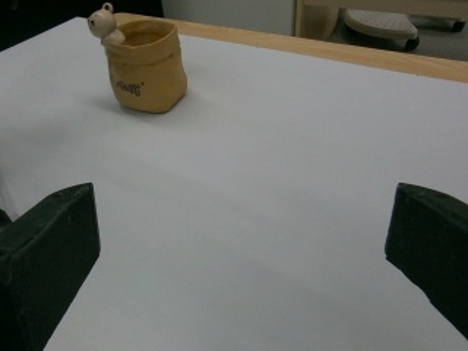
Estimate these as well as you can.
1. Determine the physical width of the tan cup.
Roughly 7.3 centimetres
2. Estimate the distance between the camera and the tan cup.
Roughly 30.8 centimetres
